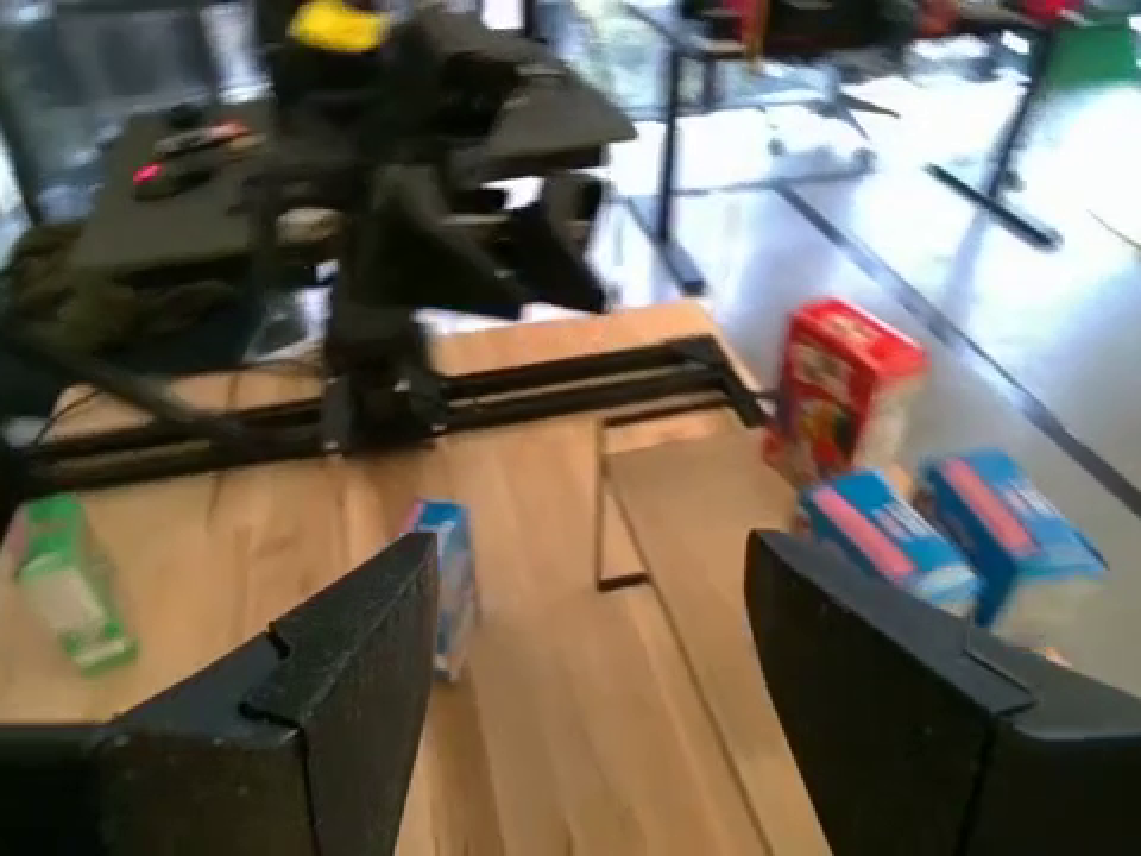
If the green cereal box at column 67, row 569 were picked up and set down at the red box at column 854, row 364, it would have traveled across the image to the right.
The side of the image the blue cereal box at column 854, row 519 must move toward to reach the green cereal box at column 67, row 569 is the left.
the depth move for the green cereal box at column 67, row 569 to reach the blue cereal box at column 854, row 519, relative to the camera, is closer
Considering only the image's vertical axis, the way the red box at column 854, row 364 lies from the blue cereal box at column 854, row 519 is up.
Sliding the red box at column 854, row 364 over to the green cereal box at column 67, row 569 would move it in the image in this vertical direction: down.
